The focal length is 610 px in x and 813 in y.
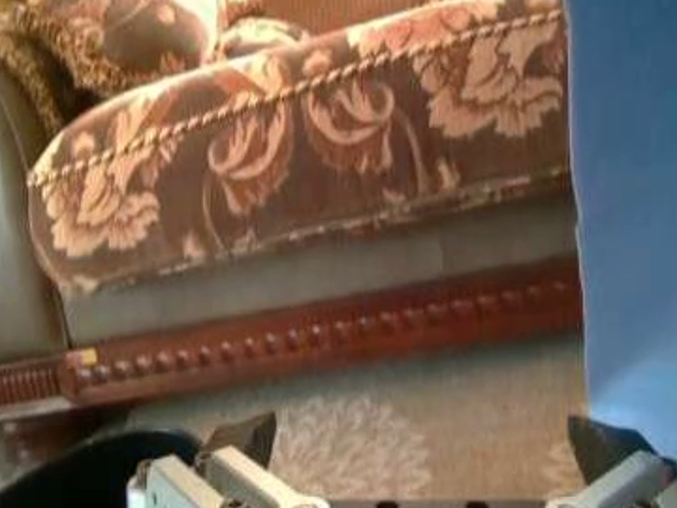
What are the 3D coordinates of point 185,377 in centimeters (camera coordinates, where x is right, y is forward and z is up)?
(-26.1, 107.9, -15.8)

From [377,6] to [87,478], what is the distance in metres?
1.299

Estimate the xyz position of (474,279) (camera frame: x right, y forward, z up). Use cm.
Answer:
(21.9, 96.3, -3.0)

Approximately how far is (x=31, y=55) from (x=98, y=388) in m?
0.446

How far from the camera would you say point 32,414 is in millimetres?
1142

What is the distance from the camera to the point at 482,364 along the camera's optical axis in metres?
1.075

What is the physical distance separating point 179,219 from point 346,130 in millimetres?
275

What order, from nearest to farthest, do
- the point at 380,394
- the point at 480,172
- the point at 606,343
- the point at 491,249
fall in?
the point at 606,343 → the point at 480,172 → the point at 491,249 → the point at 380,394

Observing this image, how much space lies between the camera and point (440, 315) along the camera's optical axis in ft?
3.201

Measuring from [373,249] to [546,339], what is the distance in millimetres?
361

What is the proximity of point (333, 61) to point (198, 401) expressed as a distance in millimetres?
602

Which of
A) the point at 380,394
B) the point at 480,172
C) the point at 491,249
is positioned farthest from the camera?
the point at 380,394

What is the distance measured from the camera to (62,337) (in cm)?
112.0

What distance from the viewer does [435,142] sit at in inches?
33.37

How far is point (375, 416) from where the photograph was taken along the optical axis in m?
1.036

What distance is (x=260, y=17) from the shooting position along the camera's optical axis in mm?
1708

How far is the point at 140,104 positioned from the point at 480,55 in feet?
1.716

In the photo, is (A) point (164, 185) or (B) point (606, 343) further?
(A) point (164, 185)

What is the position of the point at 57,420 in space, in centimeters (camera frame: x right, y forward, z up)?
(-51.9, 118.1, -23.1)

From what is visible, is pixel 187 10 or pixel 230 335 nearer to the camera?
pixel 230 335

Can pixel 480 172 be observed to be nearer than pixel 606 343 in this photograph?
No

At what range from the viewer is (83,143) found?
97.4cm

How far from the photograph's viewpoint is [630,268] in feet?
0.873
